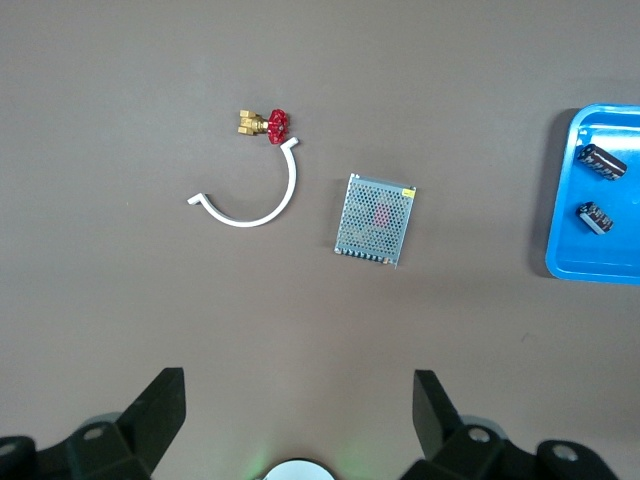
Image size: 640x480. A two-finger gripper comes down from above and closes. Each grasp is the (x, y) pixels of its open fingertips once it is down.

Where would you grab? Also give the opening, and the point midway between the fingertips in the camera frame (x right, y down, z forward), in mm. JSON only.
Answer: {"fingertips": [[265, 126], [293, 130]], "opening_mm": 44, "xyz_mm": [-68, -178, 594]}

